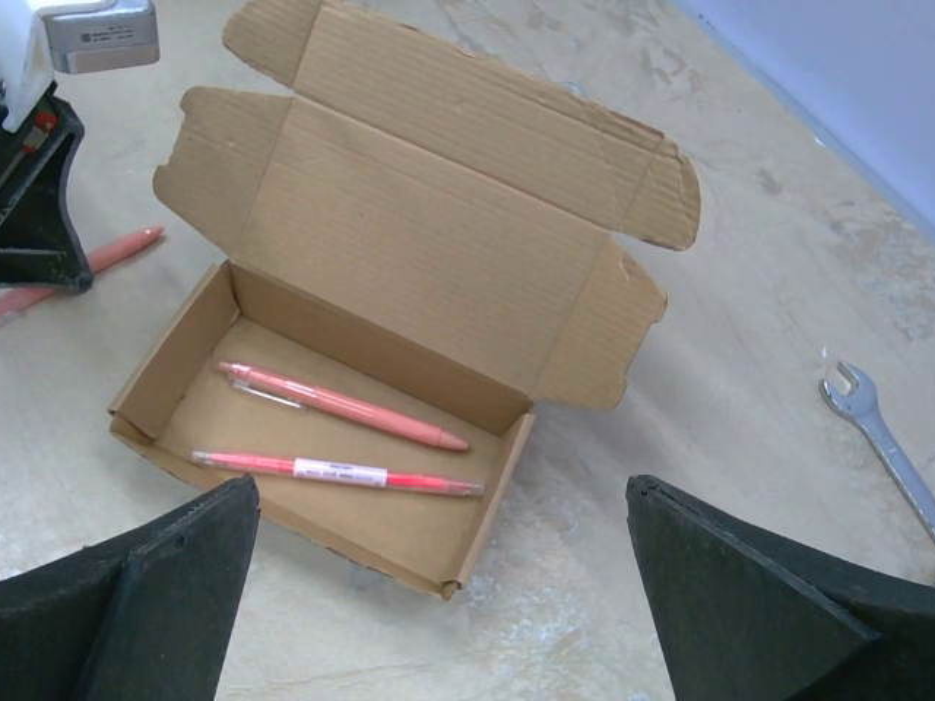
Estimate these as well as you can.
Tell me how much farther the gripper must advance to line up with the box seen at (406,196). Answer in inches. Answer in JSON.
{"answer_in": 7.8}
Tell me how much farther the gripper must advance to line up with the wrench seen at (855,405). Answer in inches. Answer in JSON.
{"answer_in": 7.3}
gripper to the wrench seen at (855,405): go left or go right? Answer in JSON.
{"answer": "right"}
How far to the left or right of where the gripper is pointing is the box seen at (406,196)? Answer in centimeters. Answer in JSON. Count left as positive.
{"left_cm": 1.7}
